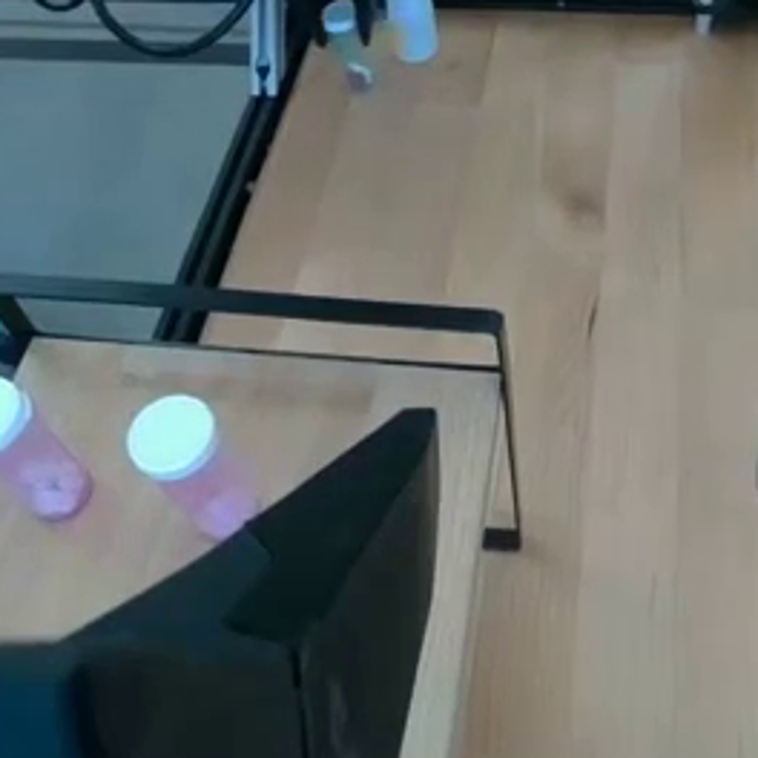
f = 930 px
Say the bottle cap at (173,437) is blown leftward. Does it drift toward the edge or the middle of the image?
the edge
Would swinging the camera left bring the bottle cap at (173,437) closer to the middle of the image?
yes
